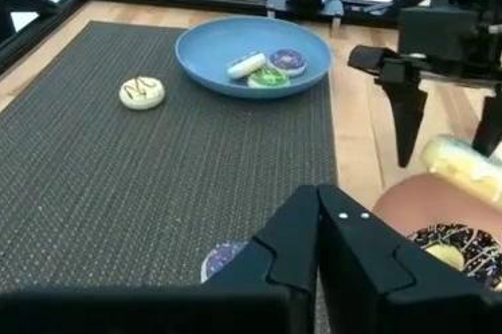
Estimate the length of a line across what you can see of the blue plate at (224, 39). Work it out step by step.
True size ~ 19.9 cm
Edge pixels: (175, 52), (329, 63)
Size in the image = sqrt((329 - 175)**2 + (63 - 52)**2) = 154 px
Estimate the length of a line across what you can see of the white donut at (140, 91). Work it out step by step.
True size ~ 4.9 cm
Edge pixels: (120, 93), (164, 93)
Size in the image = 164 - 120 = 44 px
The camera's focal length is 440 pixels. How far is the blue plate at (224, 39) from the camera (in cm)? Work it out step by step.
Depth = focal length * true size / size in the image = 440 * 19.9 / 154 = 56.9 cm
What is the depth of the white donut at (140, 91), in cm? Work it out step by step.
Depth = focal length * true size / size in the image = 440 * 4.9 / 44 = 49.0 cm
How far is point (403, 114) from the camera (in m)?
0.373
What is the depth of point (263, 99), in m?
0.526
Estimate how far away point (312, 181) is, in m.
0.415
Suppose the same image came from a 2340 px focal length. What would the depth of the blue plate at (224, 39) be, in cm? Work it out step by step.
Depth = focal length * true size / size in the image = 2340 * 19.9 / 154 = 302.4 cm
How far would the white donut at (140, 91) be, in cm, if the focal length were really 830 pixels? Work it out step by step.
Depth = focal length * true size / size in the image = 830 * 4.9 / 44 = 92.4 cm
